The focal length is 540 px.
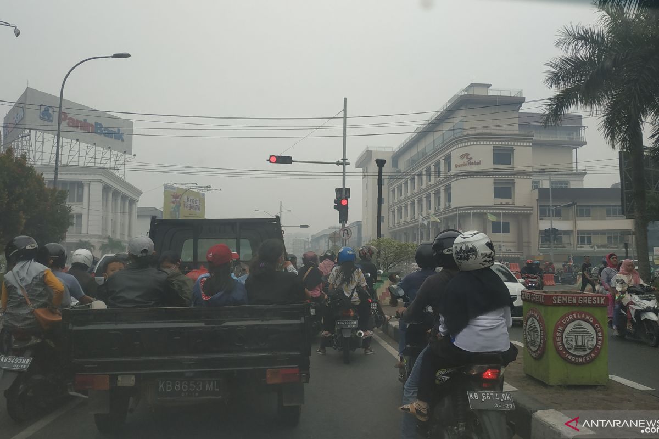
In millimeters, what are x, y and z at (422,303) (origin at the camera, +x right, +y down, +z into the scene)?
(771, 702, 4531)

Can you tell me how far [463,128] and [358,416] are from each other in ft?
192

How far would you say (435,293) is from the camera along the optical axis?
448cm

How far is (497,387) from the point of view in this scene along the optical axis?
11.6 feet

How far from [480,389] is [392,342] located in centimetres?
717

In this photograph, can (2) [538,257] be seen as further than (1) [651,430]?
Yes

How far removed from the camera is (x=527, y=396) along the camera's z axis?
17.2 feet

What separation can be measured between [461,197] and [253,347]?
58721 mm

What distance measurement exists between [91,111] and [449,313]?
6635cm

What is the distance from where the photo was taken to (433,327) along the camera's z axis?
4.94m

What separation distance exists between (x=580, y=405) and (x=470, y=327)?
7.97 ft

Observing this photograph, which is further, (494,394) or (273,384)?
(273,384)

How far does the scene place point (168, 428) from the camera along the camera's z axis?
5.04 m

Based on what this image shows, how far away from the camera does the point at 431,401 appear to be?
12.1ft

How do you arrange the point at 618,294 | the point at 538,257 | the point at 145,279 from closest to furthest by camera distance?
1. the point at 145,279
2. the point at 618,294
3. the point at 538,257

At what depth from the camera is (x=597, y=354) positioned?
231 inches

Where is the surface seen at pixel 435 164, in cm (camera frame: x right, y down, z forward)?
(1339, -699, 6888)

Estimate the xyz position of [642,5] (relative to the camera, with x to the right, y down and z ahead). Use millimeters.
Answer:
(6304, -4315, 10945)

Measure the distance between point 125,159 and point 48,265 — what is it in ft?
211

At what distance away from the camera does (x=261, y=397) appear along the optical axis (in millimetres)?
6227

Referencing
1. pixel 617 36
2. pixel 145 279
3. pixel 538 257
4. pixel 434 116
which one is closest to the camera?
pixel 145 279

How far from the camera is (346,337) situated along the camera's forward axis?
8125 millimetres

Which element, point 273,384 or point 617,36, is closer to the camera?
point 273,384
